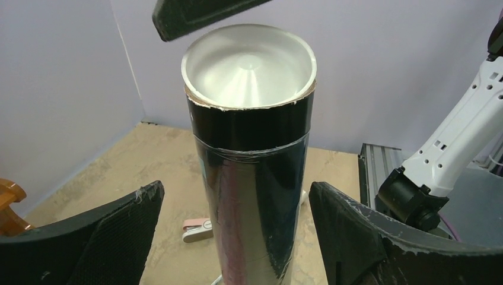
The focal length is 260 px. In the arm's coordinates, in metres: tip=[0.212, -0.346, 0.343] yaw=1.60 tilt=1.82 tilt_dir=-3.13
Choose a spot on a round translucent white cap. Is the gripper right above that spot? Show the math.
Round translucent white cap: pixel (248, 63)
Where the gripper would land: (241, 188)
Error right in the picture ~ 0.008 m
Error up in the picture ~ 0.028 m
Picture right, in the arm's axes = (cos(yaw), sin(yaw)) = (cos(1.60), sin(1.60)) = (-0.029, 1.000)
Picture up, in the arm's axes = (-sin(yaw), cos(yaw)) = (-1.000, -0.029)
Move = error right * picture right + error up * picture up = 0.008 * (-0.029, 1.000) + 0.028 * (-1.000, -0.029) = (-0.028, 0.007) m
New position = tip + move = (0.212, -0.346) + (-0.028, 0.007) = (0.184, -0.339) m
Distance to move = sqrt((-0.028)**2 + 0.007**2) = 0.029 m
Lined up (within 0.02 m)? 0.029 >= 0.02, so no
